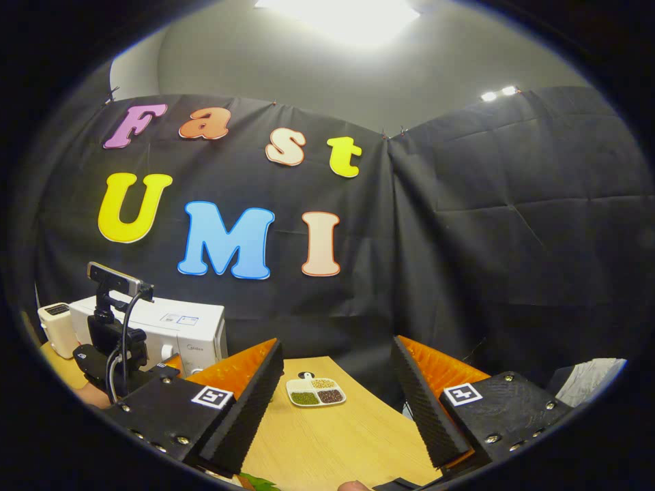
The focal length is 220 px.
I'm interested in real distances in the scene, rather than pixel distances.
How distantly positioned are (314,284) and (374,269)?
0.944 feet

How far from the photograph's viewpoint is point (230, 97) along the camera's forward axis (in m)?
0.813

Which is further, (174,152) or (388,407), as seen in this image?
(174,152)

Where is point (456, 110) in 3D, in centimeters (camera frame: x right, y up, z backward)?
(65.2, 80.1, -78.3)

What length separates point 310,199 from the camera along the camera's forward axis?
0.912 meters

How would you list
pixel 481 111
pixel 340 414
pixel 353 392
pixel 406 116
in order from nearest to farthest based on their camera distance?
pixel 340 414, pixel 353 392, pixel 481 111, pixel 406 116

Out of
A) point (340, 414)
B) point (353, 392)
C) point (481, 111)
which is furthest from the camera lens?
point (481, 111)

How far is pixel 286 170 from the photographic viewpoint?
88.5cm

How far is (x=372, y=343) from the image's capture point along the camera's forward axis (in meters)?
0.861

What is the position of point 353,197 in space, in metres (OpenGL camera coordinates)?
(0.119, 0.257, -1.003)

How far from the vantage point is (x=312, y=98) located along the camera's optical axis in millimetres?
1304

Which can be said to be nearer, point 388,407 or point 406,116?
point 388,407

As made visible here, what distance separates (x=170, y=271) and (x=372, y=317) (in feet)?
2.771

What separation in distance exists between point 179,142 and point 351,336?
120.8 centimetres

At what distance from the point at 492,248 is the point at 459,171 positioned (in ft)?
1.325

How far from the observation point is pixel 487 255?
2.128 feet

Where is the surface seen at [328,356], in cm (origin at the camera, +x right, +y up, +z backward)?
(0.0, -46.4, -71.0)

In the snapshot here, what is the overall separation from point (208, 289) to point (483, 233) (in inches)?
40.64

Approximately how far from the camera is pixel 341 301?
0.885 metres

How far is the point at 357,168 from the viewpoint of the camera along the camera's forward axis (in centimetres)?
104.3

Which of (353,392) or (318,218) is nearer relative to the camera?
(353,392)

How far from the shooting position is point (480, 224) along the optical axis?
0.684 metres

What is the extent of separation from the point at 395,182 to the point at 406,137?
34.8 cm
